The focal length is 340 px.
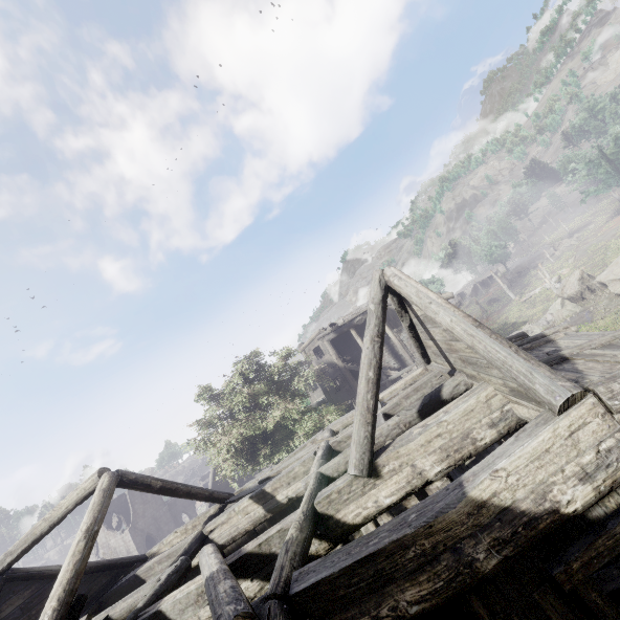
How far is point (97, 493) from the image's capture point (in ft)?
28.0

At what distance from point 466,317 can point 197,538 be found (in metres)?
10.6

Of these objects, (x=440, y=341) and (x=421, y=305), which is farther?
(x=440, y=341)

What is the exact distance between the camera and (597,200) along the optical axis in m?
69.3

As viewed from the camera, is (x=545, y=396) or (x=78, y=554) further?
(x=78, y=554)

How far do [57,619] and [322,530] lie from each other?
16.6 feet

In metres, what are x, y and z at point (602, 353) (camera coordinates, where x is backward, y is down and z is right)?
(-5.38, 0.69, 4.65)

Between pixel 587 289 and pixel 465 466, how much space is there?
2163cm

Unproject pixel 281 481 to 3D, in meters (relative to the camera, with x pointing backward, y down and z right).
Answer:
(-10.57, 5.32, -0.91)

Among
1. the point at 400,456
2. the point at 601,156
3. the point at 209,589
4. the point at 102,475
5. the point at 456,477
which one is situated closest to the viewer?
the point at 209,589

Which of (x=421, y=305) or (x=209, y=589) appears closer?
(x=209, y=589)

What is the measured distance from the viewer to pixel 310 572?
4350 mm

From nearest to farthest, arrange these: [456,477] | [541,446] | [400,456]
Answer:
[541,446] < [400,456] < [456,477]

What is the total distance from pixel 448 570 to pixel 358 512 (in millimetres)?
2788

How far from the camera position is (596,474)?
3655 mm

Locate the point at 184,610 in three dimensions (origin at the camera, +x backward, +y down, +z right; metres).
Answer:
(-6.70, 5.86, -2.45)

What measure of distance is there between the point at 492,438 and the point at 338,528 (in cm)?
330

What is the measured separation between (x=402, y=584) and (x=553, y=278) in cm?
4382

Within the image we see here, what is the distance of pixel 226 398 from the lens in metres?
23.1

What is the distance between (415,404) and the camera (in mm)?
8227

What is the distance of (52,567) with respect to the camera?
10888mm

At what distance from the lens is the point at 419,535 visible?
3969mm

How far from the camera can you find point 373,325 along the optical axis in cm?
772
